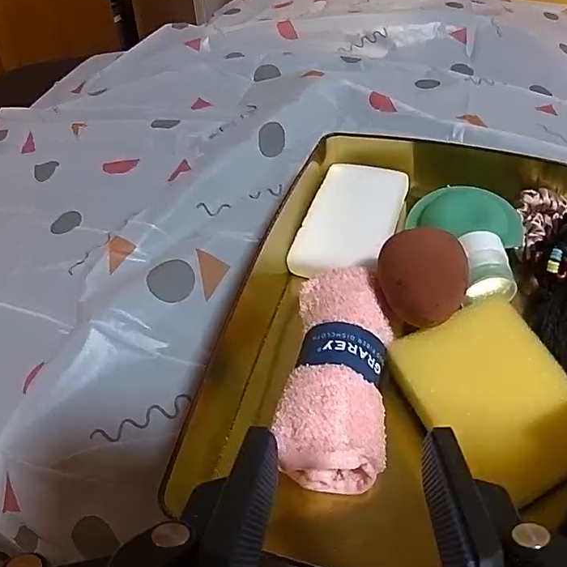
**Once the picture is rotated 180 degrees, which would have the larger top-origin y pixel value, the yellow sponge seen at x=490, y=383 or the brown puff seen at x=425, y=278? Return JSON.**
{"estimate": "the brown puff"}

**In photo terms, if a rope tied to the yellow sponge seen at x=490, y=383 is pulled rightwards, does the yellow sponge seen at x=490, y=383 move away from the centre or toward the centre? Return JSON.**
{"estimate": "away from the centre"}

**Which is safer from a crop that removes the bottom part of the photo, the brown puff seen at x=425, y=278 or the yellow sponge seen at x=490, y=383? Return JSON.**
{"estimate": "the brown puff"}

